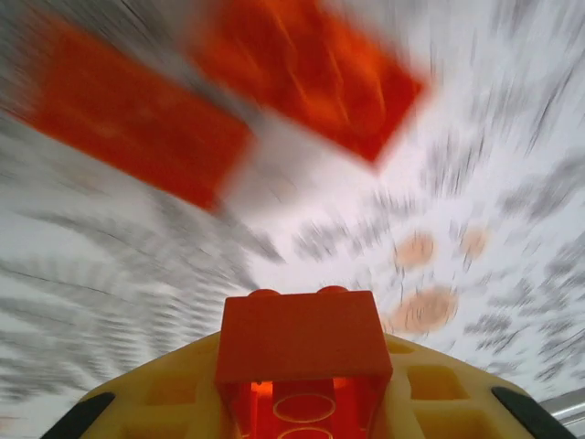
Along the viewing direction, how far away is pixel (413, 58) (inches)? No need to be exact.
About 5 inches.
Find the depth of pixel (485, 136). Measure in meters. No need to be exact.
It's roughly 0.14 meters from the lens.
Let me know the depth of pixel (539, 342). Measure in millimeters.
About 197 millimeters.
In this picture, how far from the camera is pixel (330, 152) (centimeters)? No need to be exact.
Estimated at 13 centimeters.
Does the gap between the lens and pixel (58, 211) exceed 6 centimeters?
yes
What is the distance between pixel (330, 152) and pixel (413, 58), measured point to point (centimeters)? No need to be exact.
Around 4 centimeters.
